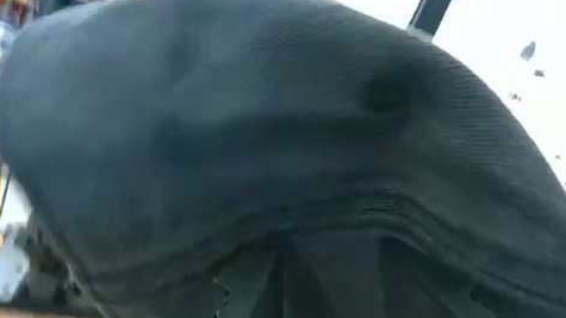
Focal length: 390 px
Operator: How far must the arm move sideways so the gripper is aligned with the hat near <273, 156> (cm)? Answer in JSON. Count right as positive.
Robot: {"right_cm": -1.7}
